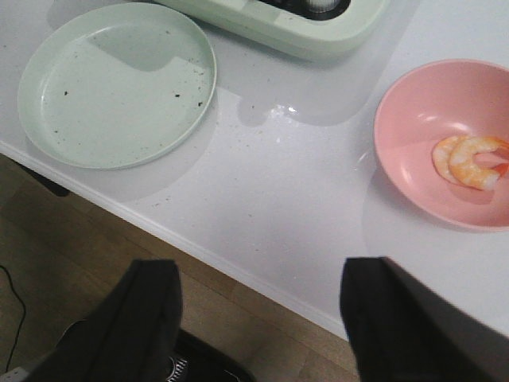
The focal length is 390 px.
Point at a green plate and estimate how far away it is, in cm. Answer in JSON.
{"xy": [117, 87], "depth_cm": 38.0}
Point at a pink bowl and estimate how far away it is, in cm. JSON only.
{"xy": [449, 97], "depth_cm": 31.6}
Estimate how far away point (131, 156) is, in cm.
34.8
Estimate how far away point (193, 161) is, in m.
0.347
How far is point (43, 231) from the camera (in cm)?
122.4
